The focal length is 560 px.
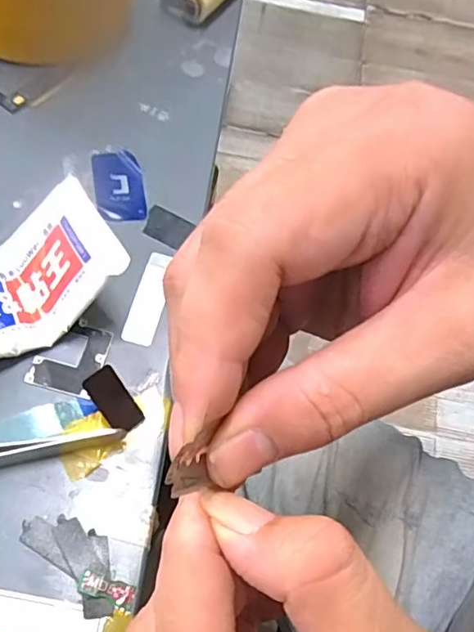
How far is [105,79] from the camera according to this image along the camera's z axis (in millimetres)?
308

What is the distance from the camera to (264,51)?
1522mm

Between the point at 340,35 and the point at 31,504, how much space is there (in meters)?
1.688

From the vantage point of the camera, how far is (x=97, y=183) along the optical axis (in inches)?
10.62

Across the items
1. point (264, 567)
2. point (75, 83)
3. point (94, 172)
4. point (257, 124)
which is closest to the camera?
point (264, 567)

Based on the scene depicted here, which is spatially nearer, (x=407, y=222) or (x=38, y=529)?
(x=407, y=222)

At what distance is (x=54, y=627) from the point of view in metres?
0.159

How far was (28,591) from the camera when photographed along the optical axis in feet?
0.540

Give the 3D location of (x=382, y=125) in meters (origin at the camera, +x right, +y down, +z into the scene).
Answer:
(0.031, -0.039, 0.142)

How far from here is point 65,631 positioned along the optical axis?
15.9 cm

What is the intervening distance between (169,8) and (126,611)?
0.987ft

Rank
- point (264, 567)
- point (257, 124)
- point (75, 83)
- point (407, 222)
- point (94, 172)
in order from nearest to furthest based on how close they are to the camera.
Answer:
point (264, 567)
point (407, 222)
point (94, 172)
point (75, 83)
point (257, 124)

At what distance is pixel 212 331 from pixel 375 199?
0.045 metres

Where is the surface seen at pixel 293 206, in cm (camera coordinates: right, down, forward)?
(1.1, -2.1, 13.0)

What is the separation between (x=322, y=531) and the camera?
12.5cm

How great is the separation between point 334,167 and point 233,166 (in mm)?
1228

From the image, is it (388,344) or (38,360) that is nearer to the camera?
(388,344)

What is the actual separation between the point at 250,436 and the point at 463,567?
34.2 cm

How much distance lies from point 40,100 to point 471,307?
0.750 ft

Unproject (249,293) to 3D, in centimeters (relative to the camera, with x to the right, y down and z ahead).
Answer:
(0.2, -0.3, 13.0)

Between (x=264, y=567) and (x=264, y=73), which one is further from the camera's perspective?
(x=264, y=73)

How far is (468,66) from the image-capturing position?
1.643 metres

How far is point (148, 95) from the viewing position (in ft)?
1.004
